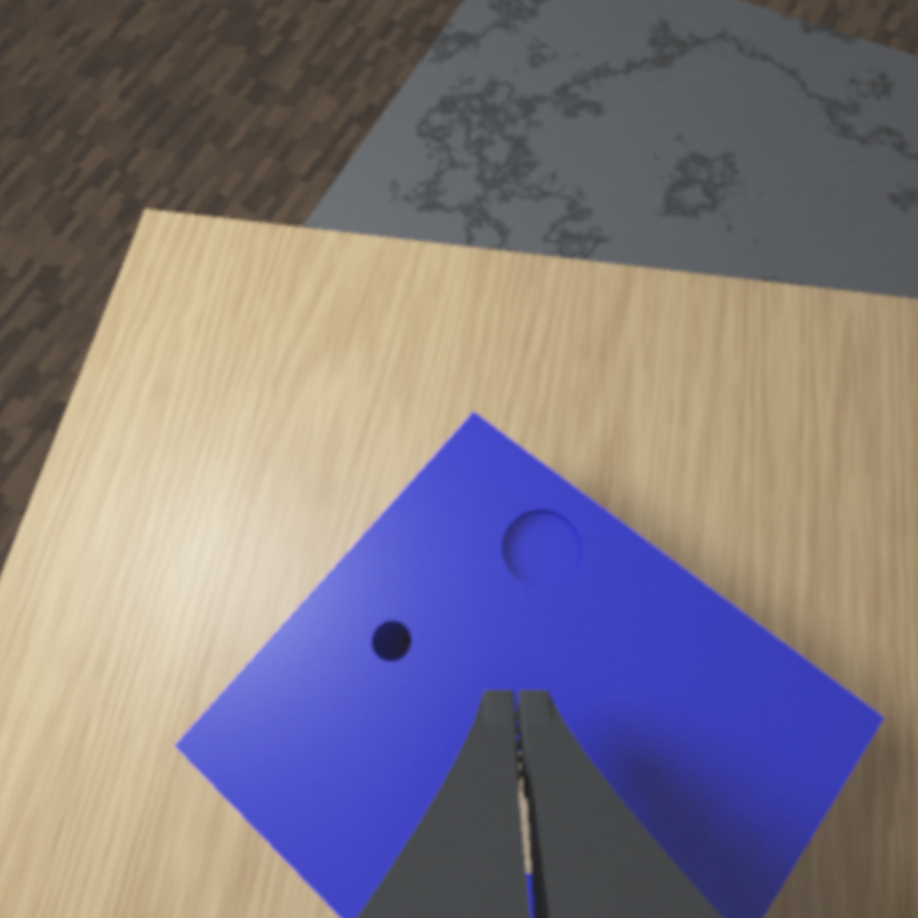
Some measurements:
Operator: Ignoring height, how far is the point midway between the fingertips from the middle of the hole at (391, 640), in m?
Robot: 0.04
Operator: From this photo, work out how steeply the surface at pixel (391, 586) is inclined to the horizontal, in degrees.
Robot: 0
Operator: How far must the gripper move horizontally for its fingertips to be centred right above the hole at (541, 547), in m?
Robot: 0.05
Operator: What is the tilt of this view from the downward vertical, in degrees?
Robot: 21
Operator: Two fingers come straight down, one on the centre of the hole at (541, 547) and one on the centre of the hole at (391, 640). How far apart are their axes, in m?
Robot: 0.05
